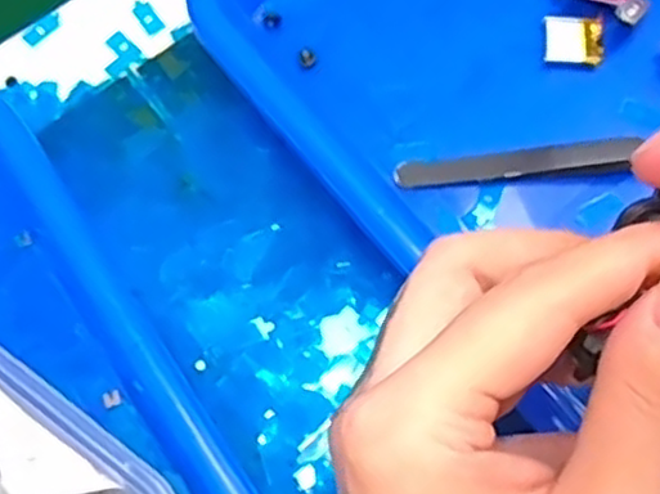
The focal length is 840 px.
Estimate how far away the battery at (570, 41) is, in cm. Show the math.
Endpoints: (544, 41), (603, 41)
True size ~ 2.2 cm
Size in the image = 603 - 544 = 59 px
Depth = focal length * true size / size in the image = 840 * 2.2 / 59 = 31.3 cm
